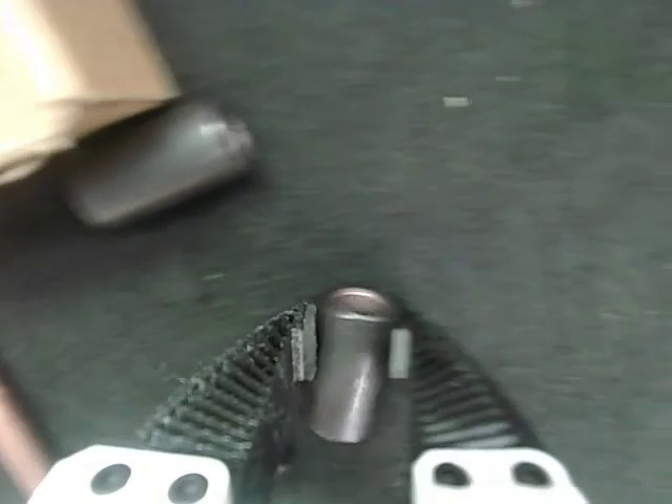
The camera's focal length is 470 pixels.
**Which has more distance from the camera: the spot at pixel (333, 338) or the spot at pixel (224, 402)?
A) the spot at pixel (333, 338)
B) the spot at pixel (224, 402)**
A) the spot at pixel (333, 338)

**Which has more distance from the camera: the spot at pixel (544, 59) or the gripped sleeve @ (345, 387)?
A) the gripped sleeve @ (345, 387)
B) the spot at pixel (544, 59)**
A) the gripped sleeve @ (345, 387)

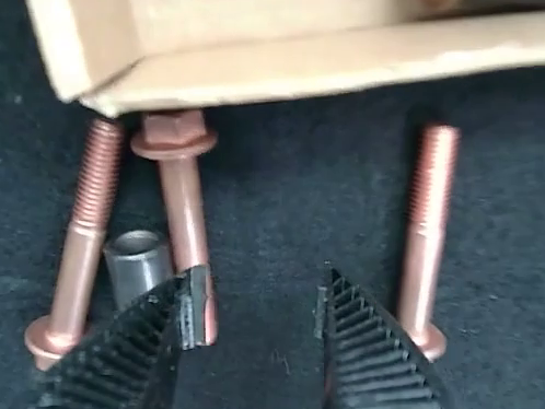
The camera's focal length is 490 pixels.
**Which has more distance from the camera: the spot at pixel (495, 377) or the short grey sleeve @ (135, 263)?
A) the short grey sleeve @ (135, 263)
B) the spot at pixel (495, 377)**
B) the spot at pixel (495, 377)

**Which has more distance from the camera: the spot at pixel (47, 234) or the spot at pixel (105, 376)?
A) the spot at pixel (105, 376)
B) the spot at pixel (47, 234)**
B) the spot at pixel (47, 234)

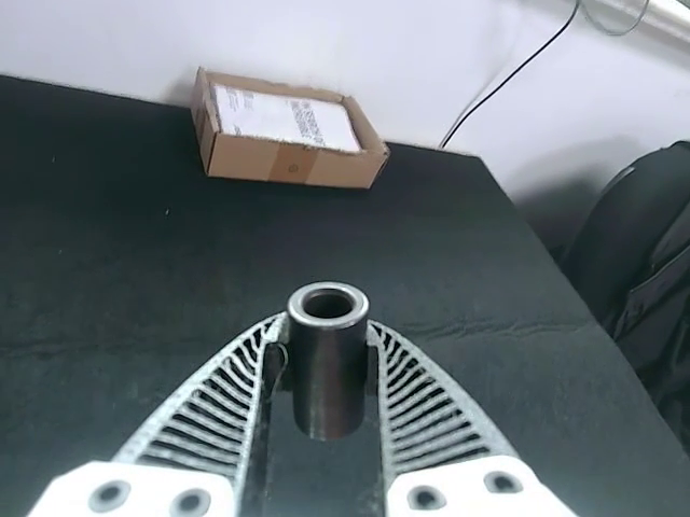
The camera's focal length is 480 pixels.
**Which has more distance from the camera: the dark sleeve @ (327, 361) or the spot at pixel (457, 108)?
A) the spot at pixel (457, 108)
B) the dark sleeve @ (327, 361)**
A) the spot at pixel (457, 108)

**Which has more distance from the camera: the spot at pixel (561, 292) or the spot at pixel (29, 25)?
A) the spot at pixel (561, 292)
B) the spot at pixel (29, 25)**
A) the spot at pixel (561, 292)

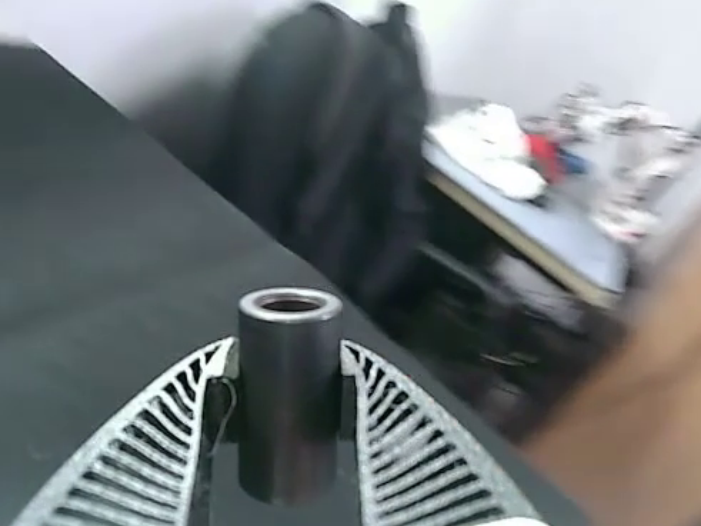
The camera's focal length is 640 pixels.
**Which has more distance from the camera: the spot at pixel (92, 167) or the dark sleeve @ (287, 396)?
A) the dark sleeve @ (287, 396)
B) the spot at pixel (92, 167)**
B) the spot at pixel (92, 167)

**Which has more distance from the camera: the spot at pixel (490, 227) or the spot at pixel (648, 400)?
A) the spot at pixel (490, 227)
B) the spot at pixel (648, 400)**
B) the spot at pixel (648, 400)

